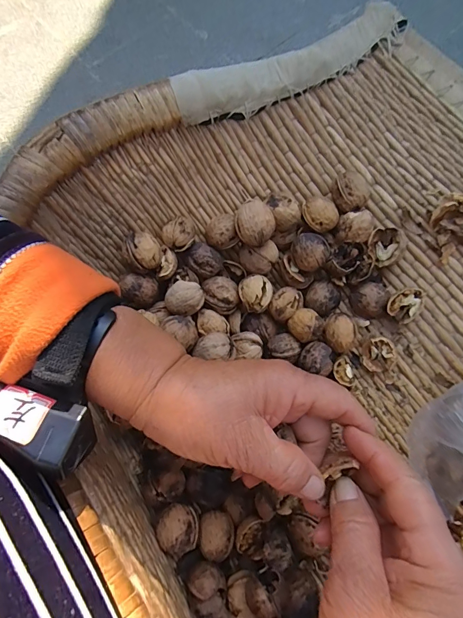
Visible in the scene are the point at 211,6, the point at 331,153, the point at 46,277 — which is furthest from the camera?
the point at 211,6

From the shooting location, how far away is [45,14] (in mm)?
1144

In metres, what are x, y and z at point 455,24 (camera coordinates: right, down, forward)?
(0.636, -0.808, 1.061)

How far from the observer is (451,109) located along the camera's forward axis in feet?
1.146

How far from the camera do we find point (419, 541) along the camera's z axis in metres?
0.168

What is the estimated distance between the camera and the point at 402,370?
321 mm

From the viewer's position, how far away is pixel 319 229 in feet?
1.094

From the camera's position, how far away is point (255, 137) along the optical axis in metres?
0.343

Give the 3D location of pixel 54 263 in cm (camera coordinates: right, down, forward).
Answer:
(-9.7, -2.5, 20.5)

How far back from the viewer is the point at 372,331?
334 millimetres

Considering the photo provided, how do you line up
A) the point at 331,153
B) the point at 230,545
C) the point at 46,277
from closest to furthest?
the point at 46,277, the point at 230,545, the point at 331,153

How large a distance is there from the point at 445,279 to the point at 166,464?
280mm

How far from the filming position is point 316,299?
13.18 inches

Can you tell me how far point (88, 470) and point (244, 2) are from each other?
4.397ft

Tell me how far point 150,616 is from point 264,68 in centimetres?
41.0

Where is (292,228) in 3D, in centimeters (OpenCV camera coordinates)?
(5.6, -7.3, 33.9)

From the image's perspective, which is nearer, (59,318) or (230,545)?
(59,318)

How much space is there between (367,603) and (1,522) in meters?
0.161

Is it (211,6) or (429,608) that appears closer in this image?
(429,608)

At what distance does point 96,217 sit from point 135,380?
18.0cm

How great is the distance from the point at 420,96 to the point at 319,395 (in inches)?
12.52

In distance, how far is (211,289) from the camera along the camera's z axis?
0.328m

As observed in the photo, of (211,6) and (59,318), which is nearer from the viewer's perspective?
(59,318)
